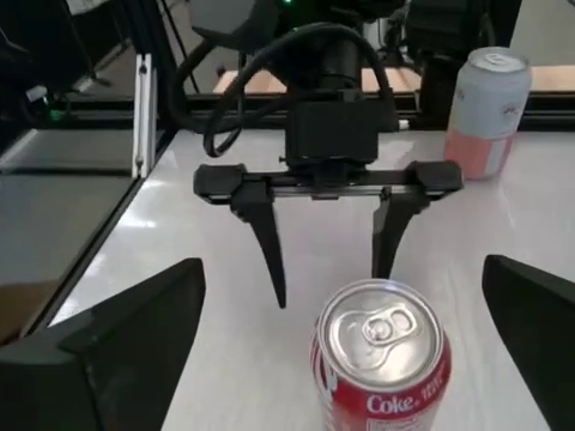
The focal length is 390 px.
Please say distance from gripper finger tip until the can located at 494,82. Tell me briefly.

That's about 313 mm.

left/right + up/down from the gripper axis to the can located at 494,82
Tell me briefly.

You'd move 155 mm right and 46 mm up.

